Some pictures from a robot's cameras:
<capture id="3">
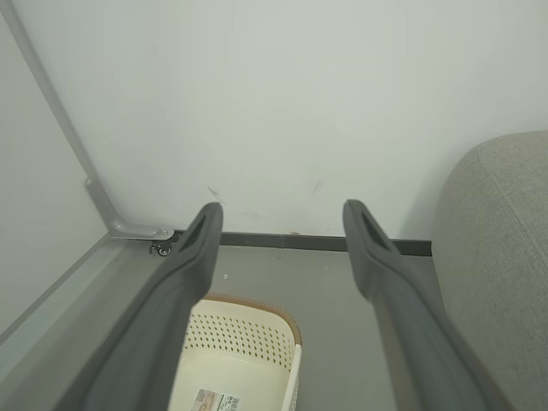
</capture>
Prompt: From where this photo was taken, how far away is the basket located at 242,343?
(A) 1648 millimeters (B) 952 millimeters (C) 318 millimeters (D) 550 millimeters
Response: (D) 550 millimeters

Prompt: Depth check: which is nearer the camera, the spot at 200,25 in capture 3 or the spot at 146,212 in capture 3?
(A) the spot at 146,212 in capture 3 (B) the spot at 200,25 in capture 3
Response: (B) the spot at 200,25 in capture 3

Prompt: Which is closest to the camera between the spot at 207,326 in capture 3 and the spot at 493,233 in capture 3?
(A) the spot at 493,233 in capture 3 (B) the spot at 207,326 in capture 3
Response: (A) the spot at 493,233 in capture 3

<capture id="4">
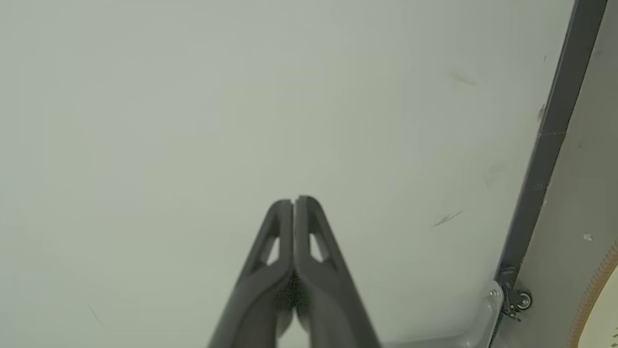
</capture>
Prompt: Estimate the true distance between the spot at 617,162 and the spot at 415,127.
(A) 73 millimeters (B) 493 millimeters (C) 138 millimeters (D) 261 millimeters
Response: (D) 261 millimeters

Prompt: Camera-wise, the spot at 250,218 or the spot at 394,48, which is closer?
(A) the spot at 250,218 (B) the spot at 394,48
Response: (B) the spot at 394,48

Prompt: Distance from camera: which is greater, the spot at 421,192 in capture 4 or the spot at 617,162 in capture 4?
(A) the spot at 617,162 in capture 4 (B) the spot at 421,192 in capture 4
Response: (B) the spot at 421,192 in capture 4

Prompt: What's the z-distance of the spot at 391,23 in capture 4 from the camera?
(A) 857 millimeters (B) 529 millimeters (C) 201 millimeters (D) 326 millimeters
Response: (B) 529 millimeters

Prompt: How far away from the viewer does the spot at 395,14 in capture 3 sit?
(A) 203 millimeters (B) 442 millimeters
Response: (B) 442 millimeters

